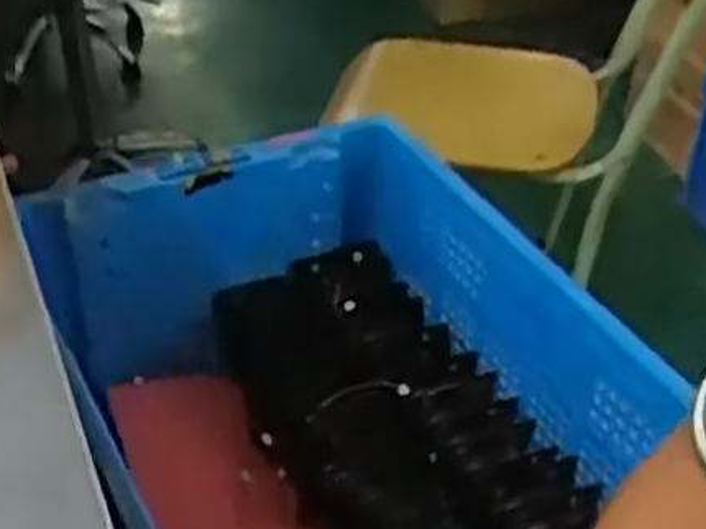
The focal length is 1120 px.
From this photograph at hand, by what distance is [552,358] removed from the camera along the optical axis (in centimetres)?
88.9

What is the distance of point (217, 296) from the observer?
107.8cm

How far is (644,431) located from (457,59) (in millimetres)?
867

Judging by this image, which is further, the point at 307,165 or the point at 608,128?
the point at 608,128

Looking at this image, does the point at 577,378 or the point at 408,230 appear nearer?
the point at 577,378

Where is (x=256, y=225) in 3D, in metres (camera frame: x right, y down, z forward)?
(-0.090, -0.035, 1.052)

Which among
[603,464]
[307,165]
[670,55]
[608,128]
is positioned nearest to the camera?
[603,464]

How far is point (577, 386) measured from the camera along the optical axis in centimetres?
86.8

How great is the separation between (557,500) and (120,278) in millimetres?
441

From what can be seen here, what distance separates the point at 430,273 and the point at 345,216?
0.10 m

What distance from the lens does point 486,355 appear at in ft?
3.22

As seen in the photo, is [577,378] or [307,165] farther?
[307,165]

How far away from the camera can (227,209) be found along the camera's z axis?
3.396 ft

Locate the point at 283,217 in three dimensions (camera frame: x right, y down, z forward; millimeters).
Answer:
(-65, -43, 1051)

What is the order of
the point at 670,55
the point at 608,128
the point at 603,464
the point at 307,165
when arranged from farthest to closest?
1. the point at 608,128
2. the point at 670,55
3. the point at 307,165
4. the point at 603,464

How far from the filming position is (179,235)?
40.44 inches

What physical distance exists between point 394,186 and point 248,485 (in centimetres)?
31.2

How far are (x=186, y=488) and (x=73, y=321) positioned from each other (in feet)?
0.61

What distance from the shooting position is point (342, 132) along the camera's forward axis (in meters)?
1.05

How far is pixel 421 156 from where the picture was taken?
3.322 ft

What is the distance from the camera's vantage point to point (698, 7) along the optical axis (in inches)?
47.71

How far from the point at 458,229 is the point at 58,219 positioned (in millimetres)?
352

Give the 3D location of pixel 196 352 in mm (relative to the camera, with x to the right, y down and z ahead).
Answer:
(-151, 85, 1070)
